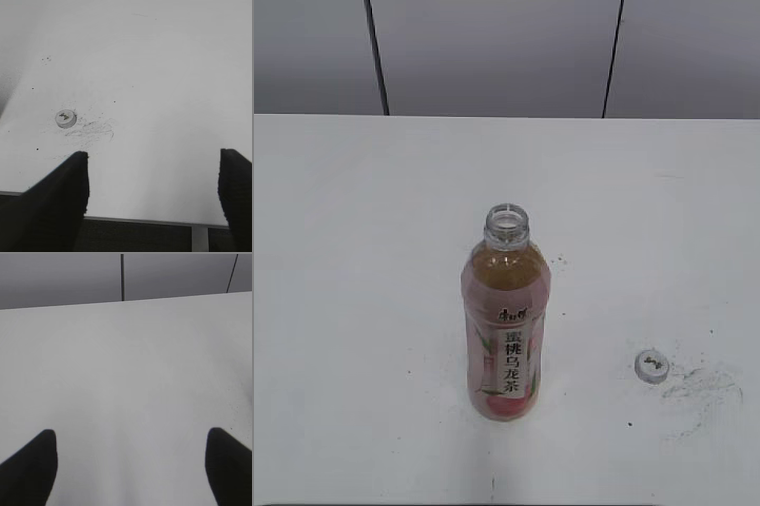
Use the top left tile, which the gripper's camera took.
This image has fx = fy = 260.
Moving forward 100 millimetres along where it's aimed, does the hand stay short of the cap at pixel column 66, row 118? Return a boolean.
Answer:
True
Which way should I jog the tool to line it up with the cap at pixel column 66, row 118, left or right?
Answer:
Left
